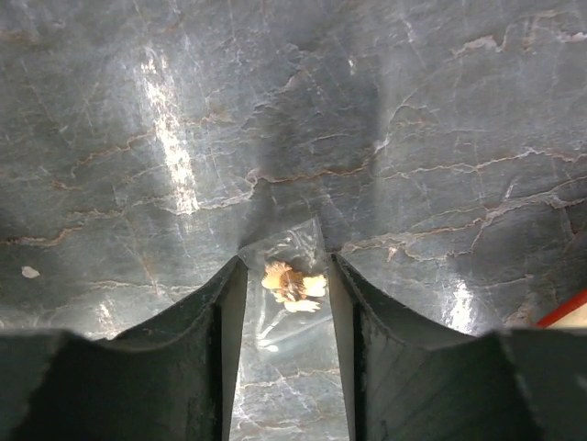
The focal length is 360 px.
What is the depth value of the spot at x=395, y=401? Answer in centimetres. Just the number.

6.1

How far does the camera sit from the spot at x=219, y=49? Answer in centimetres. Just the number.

11.3

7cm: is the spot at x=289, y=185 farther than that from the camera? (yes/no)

yes

